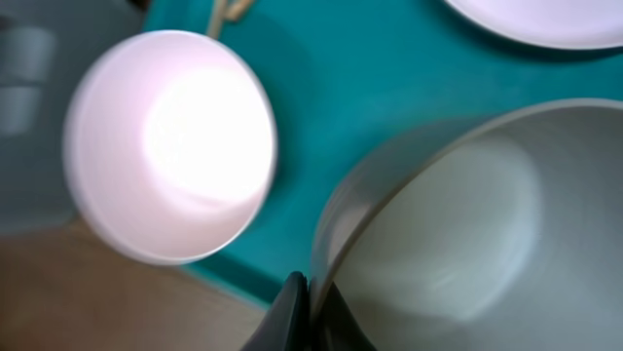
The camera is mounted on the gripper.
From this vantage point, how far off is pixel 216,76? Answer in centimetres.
About 18.3 centimetres
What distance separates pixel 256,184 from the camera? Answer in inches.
About 7.8 inches
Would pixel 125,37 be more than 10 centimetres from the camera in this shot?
Yes
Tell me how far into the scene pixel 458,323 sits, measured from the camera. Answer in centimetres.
About 13.6 centimetres
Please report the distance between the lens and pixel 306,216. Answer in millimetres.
About 201 millimetres
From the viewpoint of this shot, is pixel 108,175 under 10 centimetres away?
No
